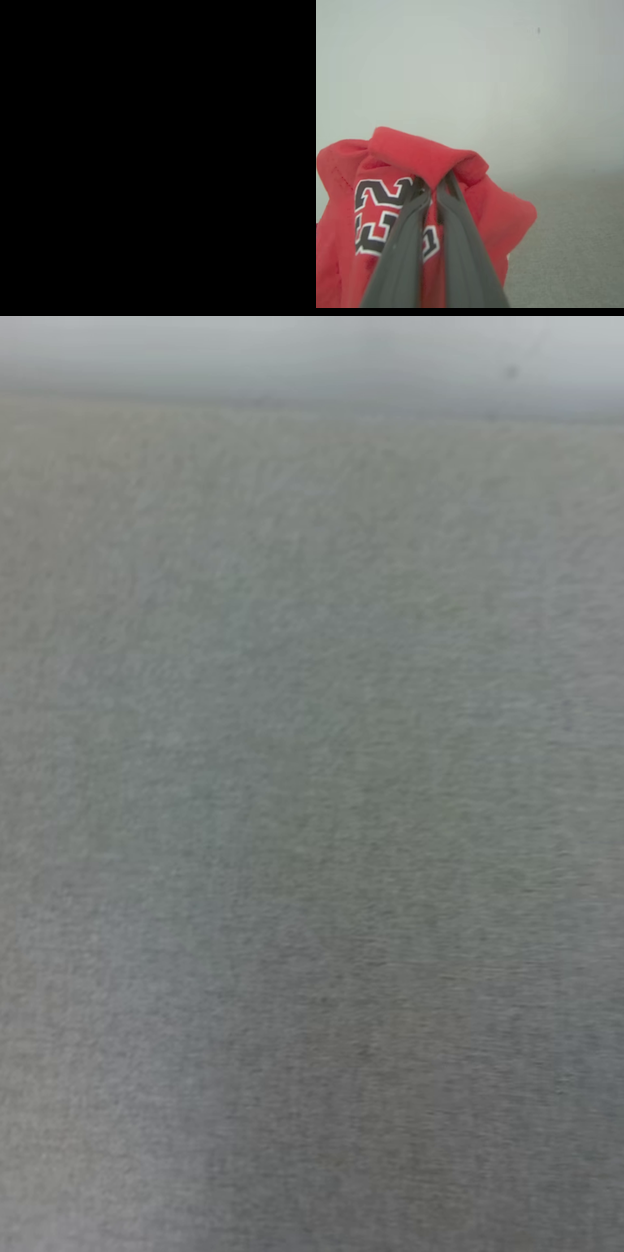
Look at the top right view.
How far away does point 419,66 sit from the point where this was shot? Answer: 42.3 centimetres
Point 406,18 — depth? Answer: 38.5 centimetres
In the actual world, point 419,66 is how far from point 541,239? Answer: 38.6 centimetres
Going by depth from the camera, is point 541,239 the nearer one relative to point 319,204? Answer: yes
